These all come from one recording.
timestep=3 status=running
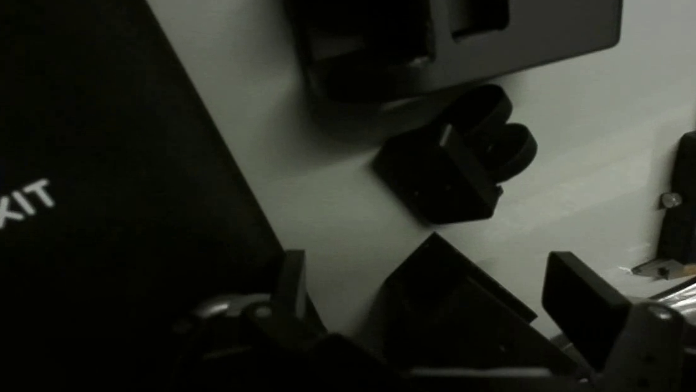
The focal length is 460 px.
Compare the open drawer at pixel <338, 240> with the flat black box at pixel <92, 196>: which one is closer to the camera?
The flat black box.

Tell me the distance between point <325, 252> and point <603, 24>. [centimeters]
12.4cm.

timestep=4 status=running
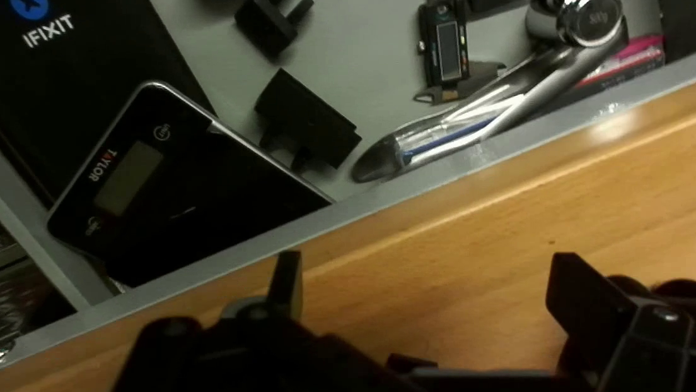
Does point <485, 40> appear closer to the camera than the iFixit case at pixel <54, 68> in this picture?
No.

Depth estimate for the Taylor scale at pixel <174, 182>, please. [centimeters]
33.9cm.

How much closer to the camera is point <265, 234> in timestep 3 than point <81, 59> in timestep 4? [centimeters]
14.0cm.

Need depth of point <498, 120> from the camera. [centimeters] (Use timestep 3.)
15.7cm.

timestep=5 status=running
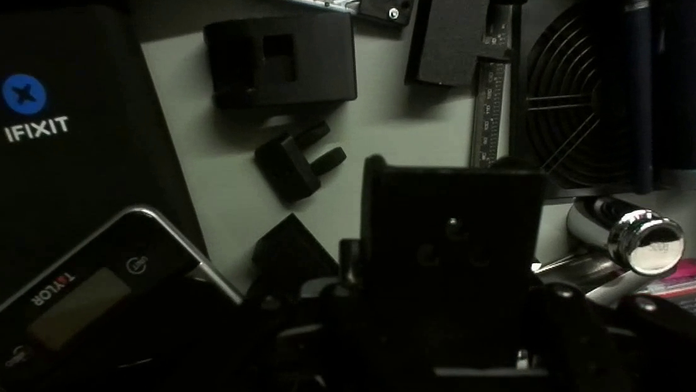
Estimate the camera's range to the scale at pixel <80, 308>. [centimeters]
26.9cm.

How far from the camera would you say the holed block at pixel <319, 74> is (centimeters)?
24.3cm.

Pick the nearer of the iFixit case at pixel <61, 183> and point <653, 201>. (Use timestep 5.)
The iFixit case at pixel <61, 183>.

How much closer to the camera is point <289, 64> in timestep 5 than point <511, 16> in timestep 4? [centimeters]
10.8cm.

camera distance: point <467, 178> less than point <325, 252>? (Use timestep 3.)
Yes.

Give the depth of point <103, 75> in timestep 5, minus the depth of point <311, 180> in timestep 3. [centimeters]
7.4cm.

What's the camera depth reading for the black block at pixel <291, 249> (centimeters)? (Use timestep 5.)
28.2cm.

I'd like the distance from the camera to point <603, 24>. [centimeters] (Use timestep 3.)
12.2cm.

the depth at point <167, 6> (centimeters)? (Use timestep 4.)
32.8cm.

